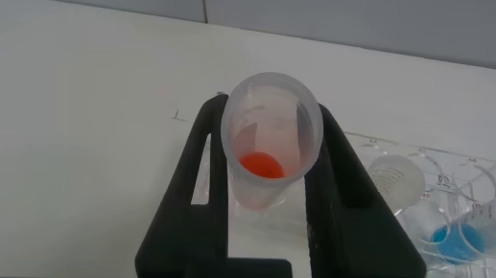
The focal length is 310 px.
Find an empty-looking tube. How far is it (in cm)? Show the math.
Location: (396, 179)
Edges: (385, 155), (414, 204)
Span in the image = √((414 - 385)² + (204 - 155)²) = 57 px
Actual span ≈ 3.2 cm
Distance = focal length · actual span / span in the image = 310 · 3.2 / 57 = 17.4 cm
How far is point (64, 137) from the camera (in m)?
0.345
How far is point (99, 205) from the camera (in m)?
0.301
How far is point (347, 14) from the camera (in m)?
0.364
